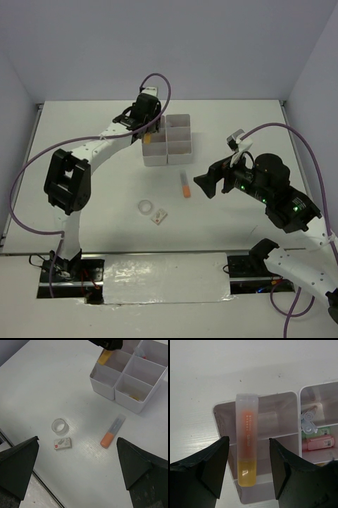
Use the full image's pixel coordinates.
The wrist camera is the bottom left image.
What is the depth gap between the gripper fingertips and the white eraser at (63, 443), along the approach direction only? No need to be exact. Use a full sentence.
Measured along the approach axis, the fingertips are short of the white eraser at (63, 443) by 0.15 metres.

Tell me whether the orange highlighter at (112, 432) sits left of the fingers.
No.

In this picture, the white eraser at (63, 443) is left of the gripper or right? Use a full sentence.
The white eraser at (63, 443) is positioned to the gripper's left.

By how much should the gripper move forward to bring its tips level with the orange highlighter at (112, 432)? No need to be exact. Use a full sentence.
Measured along the approach axis, the fingertips are short of the orange highlighter at (112, 432) by 0.17 metres.

